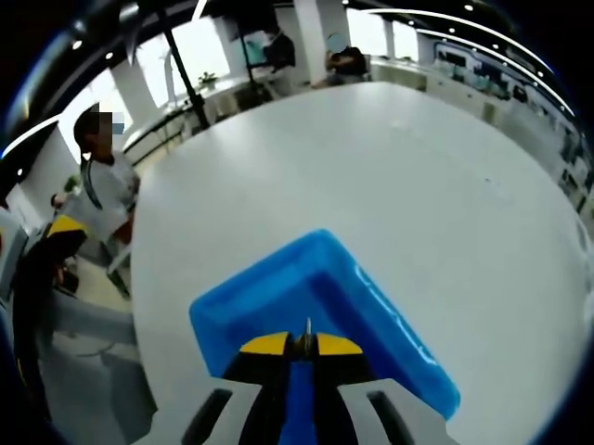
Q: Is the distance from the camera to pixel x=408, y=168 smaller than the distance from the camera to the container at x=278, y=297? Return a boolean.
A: False
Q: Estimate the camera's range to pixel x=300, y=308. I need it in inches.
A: 6.4 in
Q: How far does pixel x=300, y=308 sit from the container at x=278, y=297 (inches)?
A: 0.9 in
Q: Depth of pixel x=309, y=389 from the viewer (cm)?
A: 12.0 cm
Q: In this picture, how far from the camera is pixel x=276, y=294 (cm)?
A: 16.5 cm
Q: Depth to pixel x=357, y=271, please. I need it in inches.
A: 4.8 in
